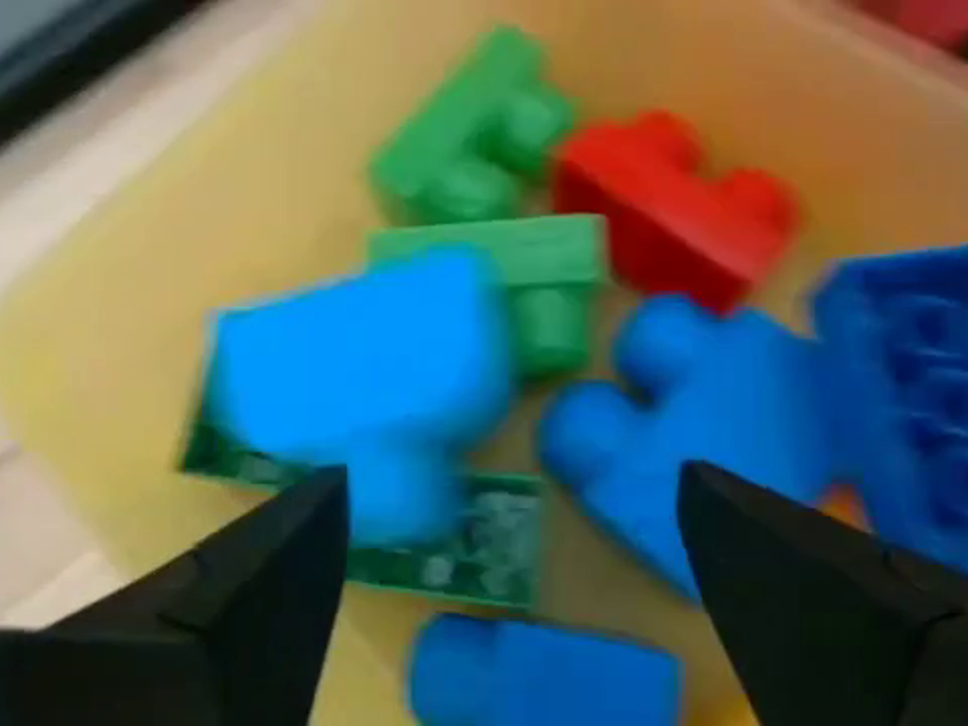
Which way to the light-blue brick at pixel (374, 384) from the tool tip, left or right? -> left
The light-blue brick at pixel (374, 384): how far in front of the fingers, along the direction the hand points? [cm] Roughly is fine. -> 3 centimeters
